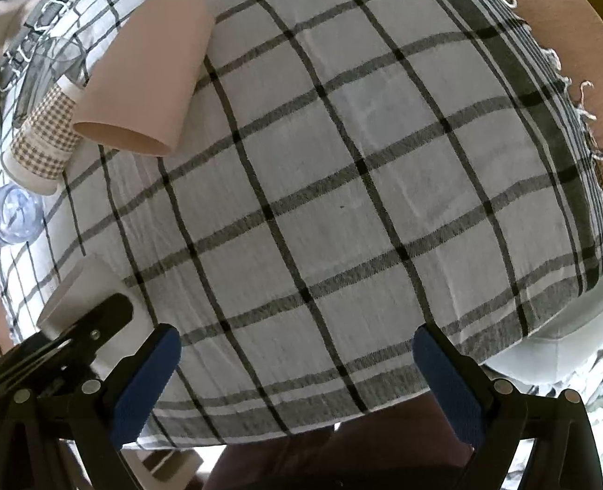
pixel x=294, y=352 range from camera = 6.8 in
pixel x=122, y=331 range from camera = 6.3 in
pixel x=242, y=118 range from camera = 6.6 in
pixel x=542, y=240 range from camera = 5.3 in
pixel x=203, y=23 range from camera = 5.4 in
pixel x=113, y=227 range from camera = 7.6 in
pixel x=297, y=259 range from camera = 6.6 in
d(pixel x=542, y=240, pixel x=122, y=331) = 11.1 in
